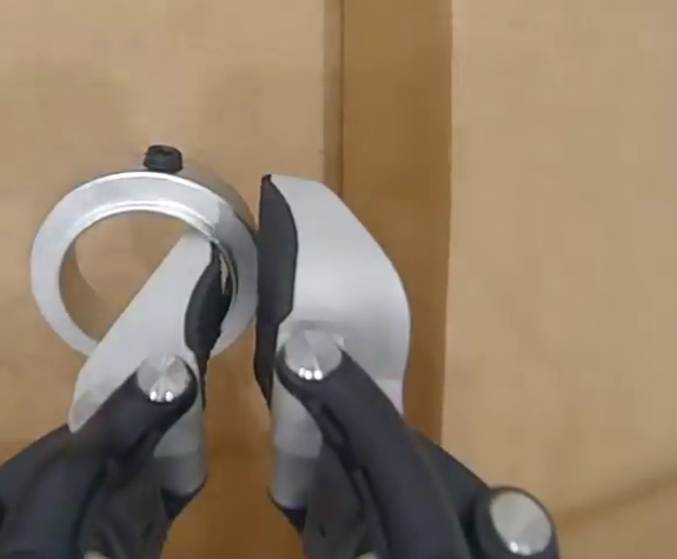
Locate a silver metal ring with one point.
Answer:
(133, 191)

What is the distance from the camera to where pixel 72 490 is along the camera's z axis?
0.223 ft

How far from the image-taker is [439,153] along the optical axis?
128mm

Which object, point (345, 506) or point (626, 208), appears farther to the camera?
point (626, 208)

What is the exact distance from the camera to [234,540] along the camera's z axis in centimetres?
14.3

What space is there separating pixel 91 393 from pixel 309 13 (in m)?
0.139

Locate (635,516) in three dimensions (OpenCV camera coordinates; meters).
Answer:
(0.076, 0.061, 0.161)

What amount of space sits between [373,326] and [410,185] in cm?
5.2

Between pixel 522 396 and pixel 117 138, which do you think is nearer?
pixel 522 396

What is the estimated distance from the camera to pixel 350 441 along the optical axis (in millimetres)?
80

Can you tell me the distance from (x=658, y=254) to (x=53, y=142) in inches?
6.71

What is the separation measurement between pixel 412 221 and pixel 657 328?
7.1 centimetres

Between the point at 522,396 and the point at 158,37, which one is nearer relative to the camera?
the point at 522,396

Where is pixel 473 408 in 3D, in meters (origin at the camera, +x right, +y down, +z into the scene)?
(0.030, 0.028, 0.133)

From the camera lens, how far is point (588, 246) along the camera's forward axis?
14.4cm

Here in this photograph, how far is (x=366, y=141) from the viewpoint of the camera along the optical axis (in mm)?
162

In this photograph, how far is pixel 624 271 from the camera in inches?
5.96

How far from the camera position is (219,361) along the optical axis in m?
0.181
